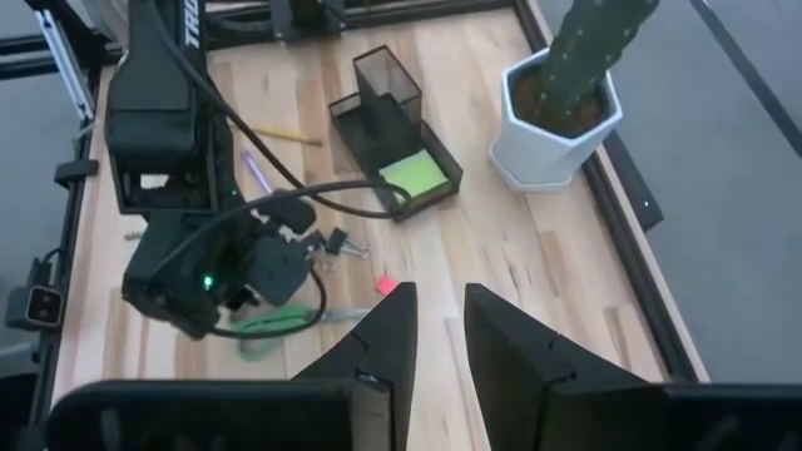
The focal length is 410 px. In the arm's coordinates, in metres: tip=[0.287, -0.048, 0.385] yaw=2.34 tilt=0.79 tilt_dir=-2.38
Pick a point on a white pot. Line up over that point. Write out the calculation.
White pot: pixel (535, 157)
Spot straight below the gripper: (408, 386)
Gap right in the image ≈ 0.153 m
Gap up in the image ≈ 0.254 m
Image right, in the arm's axes = (cos(yaw), sin(yaw)) = (cos(2.34), sin(2.34)) = (-0.696, 0.718)
Image up, in the arm's axes = (-sin(yaw), cos(yaw)) = (-0.718, -0.696)
Move = gap right · image right + gap up · image up = 0.153 · (-0.696, 0.718) + 0.254 · (-0.718, -0.696) = (-0.289, -0.067) m
Goal = tip + move = (0.287, -0.048) + (-0.289, -0.067) = (-0.002, -0.115) m
Distance to move = √((-0.289)² + (-0.067)²) = 0.297 m
Lined up to begin with (within 0.02 m)? 0.297 ≥ 0.02, so no
